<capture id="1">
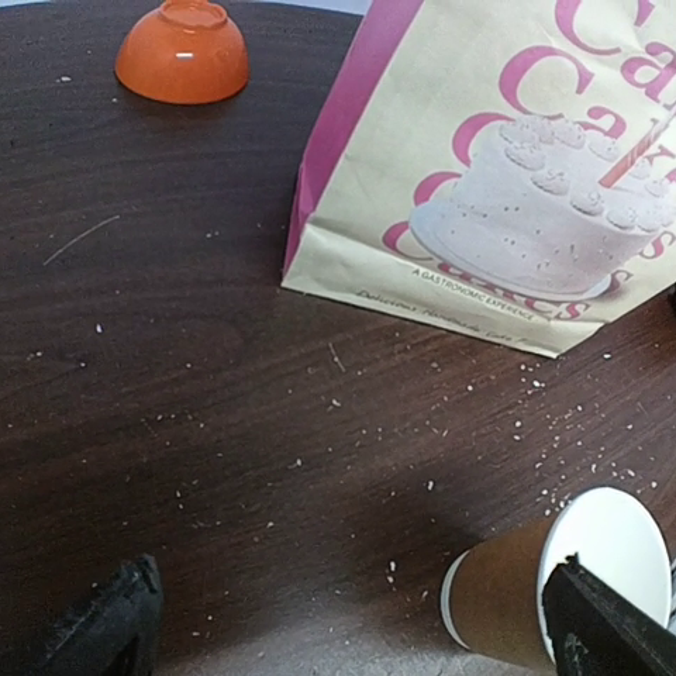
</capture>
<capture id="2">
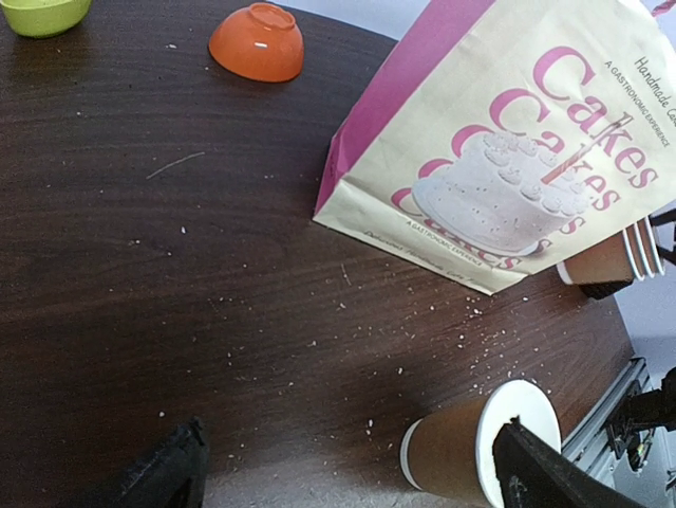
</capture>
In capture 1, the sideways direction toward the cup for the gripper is right.
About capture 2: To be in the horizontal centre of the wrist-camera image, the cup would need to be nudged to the left.
